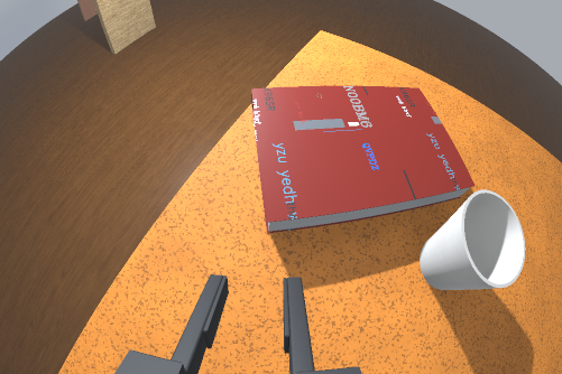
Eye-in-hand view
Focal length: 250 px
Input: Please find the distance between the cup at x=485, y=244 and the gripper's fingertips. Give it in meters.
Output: Approximately 0.237 meters.
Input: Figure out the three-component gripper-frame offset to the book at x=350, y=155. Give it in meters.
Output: Approximately 0.081 meters right, 0.044 meters up and 0.150 meters forward.
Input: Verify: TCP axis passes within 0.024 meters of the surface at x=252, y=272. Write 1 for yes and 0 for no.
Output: 0
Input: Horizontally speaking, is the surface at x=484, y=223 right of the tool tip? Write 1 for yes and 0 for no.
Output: 1
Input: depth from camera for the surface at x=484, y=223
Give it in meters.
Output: About 0.185 meters.
